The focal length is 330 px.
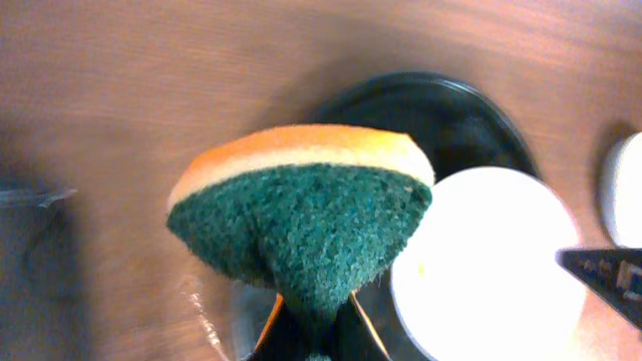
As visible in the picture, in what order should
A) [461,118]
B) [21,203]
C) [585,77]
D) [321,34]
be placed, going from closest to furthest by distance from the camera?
[21,203] → [321,34] → [461,118] → [585,77]

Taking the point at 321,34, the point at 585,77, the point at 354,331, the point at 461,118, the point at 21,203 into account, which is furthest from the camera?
the point at 585,77

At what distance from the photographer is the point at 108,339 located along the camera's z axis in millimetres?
206

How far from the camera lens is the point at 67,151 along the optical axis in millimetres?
200

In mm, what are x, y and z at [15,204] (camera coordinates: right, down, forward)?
(-179, 13, 187)

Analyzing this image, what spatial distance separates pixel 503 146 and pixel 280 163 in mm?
338

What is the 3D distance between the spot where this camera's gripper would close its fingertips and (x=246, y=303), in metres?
0.164

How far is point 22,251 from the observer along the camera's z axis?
18.8 cm

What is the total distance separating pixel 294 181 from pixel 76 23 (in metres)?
0.215

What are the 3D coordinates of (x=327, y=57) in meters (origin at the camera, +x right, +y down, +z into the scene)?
(0.004, -0.104, 0.275)

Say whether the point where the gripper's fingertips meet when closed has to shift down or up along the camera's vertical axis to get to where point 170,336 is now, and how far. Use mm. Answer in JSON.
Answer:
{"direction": "down", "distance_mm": 72}

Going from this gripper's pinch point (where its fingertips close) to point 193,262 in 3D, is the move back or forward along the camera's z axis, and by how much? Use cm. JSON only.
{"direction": "forward", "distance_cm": 13.3}

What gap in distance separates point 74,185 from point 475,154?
0.347 m

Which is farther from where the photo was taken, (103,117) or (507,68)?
(507,68)

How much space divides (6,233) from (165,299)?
0.316 ft

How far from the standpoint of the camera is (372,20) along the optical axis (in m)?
0.294

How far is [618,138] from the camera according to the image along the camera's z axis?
1.526 feet

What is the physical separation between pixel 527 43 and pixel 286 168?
42.7cm

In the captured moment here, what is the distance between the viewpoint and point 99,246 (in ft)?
0.674

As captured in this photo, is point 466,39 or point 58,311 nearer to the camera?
point 58,311

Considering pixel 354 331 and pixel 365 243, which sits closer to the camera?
pixel 354 331

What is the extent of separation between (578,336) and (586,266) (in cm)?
19.5

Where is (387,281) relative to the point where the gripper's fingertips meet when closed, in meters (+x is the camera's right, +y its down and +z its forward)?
(0.059, 0.056, 0.197)

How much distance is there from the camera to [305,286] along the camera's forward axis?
8.3 centimetres

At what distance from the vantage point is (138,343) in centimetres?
21.3

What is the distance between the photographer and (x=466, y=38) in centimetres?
34.3

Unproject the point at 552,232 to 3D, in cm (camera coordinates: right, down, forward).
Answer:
(22.8, 5.1, 32.0)
